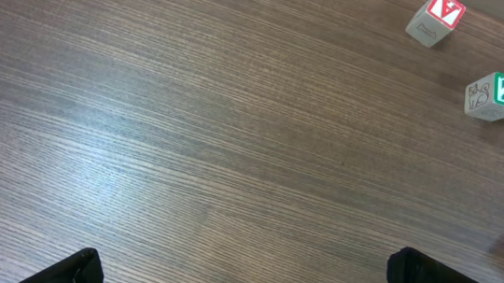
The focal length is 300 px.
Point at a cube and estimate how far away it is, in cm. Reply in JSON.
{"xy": [435, 20], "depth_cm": 26.2}
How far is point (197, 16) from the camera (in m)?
0.27
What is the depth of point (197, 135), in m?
0.25
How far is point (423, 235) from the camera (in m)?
0.25
